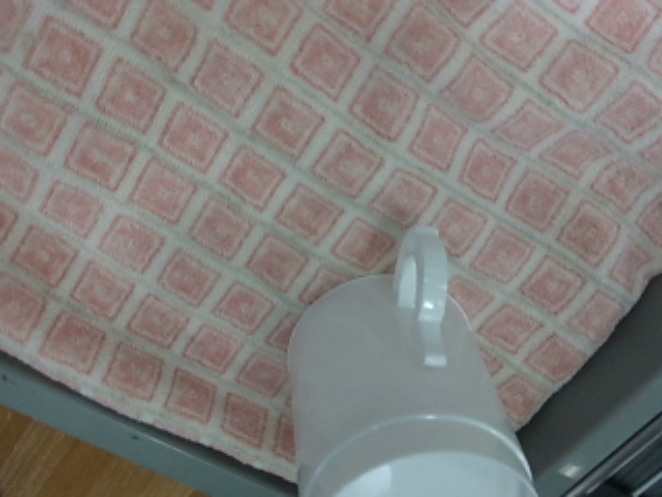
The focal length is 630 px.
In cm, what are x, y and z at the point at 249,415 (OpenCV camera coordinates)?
(-3.5, 6.4, 24.3)

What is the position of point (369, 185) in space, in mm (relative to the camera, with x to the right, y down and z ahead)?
(9, -20, 205)

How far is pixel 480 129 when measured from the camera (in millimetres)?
209

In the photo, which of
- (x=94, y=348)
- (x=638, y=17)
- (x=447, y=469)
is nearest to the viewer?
(x=447, y=469)

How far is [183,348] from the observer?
23.8cm

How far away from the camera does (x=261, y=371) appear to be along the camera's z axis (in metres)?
0.244

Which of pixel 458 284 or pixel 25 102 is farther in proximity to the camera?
pixel 458 284

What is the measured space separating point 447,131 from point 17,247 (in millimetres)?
150

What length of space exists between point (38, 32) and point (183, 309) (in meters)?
0.101

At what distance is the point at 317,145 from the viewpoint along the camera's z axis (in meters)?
0.199

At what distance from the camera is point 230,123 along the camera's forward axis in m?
0.201

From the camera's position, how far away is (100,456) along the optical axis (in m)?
0.393

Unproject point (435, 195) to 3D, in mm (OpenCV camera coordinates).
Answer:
(31, -17, 211)

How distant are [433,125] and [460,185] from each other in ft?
0.074

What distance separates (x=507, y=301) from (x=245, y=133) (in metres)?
0.113

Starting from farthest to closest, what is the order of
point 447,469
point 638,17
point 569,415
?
point 569,415, point 638,17, point 447,469

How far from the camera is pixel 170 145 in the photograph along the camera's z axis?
205mm

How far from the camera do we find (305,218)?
21.4 centimetres

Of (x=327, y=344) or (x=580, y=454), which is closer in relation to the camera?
(x=327, y=344)

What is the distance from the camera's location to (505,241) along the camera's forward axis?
223 millimetres

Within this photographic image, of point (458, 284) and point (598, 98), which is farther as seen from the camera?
point (458, 284)

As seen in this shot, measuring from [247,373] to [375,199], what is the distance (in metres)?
0.088
